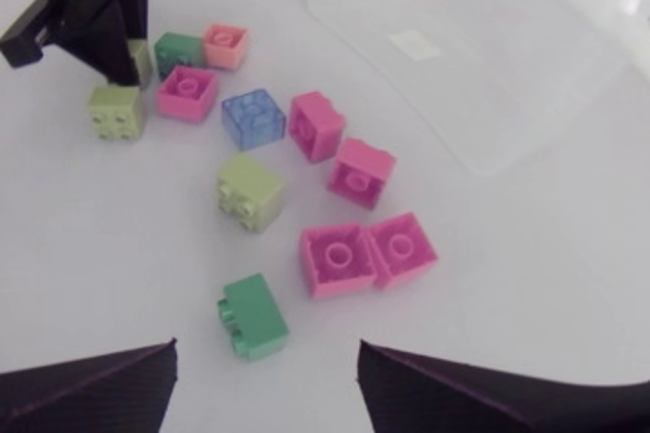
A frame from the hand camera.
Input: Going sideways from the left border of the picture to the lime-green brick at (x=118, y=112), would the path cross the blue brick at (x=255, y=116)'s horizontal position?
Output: no
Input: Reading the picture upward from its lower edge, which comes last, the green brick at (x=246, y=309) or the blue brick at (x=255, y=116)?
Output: the blue brick
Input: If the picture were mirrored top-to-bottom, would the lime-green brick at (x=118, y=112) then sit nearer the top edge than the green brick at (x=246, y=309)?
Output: no
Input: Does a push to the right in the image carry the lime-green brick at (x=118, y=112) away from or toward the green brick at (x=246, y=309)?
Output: toward
